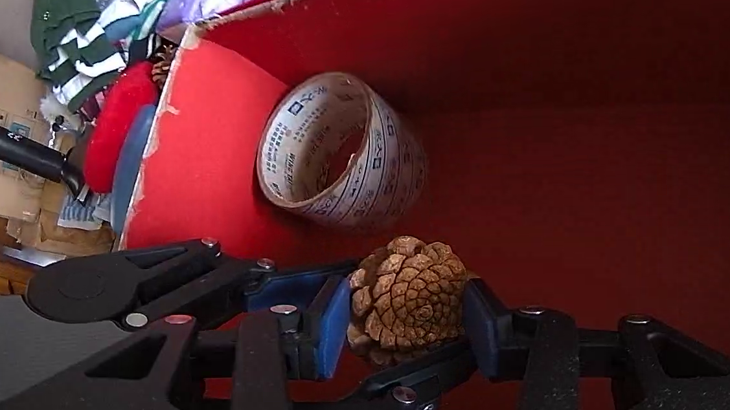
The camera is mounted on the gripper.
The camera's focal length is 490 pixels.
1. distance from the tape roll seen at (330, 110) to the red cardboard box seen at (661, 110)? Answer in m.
0.192 m
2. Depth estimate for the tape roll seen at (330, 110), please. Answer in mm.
296 mm
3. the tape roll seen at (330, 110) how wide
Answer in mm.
99 mm
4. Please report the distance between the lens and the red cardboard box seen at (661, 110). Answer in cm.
21.8 cm
